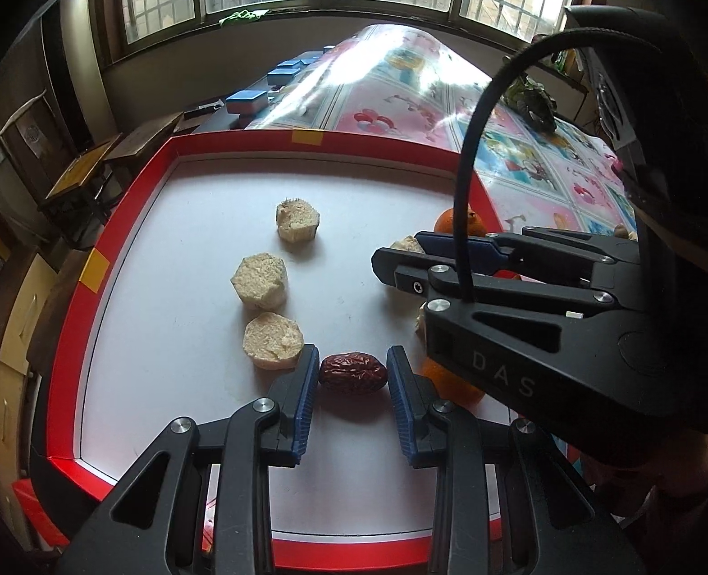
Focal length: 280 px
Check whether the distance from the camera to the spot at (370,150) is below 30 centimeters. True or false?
True
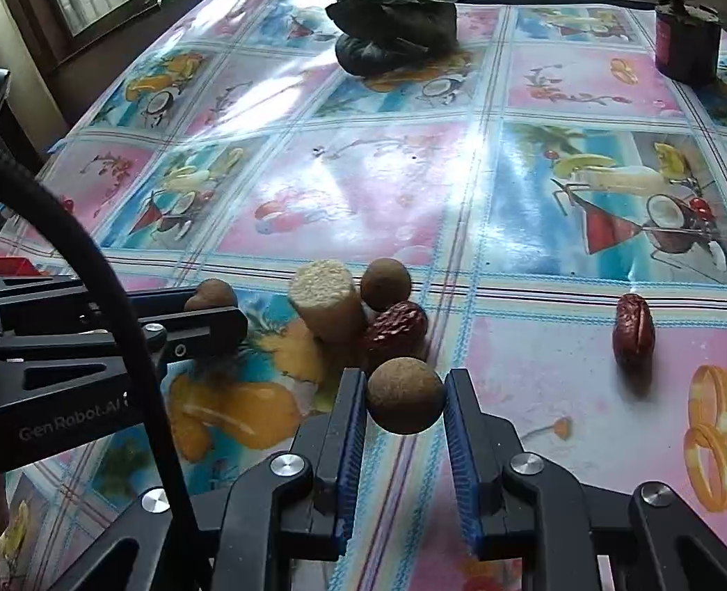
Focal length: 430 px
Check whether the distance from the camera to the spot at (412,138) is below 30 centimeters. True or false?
True
